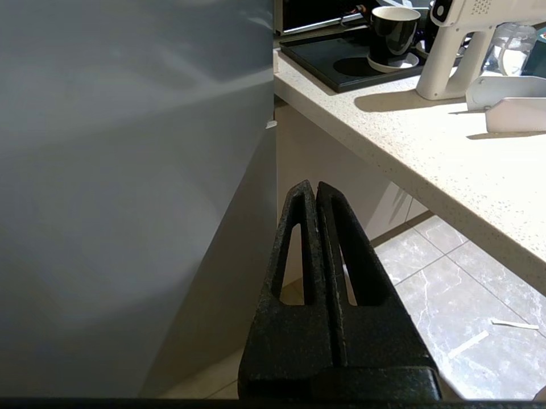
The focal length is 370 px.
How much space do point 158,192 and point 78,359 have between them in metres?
0.449

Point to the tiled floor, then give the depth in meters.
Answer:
[458,295], 1.357 meters

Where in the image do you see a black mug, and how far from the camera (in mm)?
(394, 32), 680 mm

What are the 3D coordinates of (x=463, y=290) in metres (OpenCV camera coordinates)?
(0.729, 0.328, 1.370)

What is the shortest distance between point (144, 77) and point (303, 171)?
51.2cm

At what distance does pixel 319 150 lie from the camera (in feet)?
3.113

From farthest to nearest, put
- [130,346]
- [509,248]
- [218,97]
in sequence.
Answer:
[130,346] > [218,97] > [509,248]

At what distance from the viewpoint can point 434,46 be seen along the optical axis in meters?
0.611

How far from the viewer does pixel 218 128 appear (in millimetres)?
656

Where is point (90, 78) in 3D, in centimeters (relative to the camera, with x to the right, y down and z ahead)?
(-24.5, -17.0, 49.7)

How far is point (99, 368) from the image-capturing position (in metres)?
0.868

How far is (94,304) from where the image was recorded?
0.739 m

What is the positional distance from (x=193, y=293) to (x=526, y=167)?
72.4 centimetres

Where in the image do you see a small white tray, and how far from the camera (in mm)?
(526, 103), 539 mm

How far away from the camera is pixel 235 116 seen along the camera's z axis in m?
0.658

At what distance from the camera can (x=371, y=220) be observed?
1.334m

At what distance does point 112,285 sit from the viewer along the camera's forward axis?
2.415 feet

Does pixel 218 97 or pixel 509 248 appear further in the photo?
pixel 218 97

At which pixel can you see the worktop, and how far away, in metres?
[487,171], 0.503 metres

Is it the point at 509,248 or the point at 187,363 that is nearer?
the point at 509,248

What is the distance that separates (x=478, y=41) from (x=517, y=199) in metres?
0.304
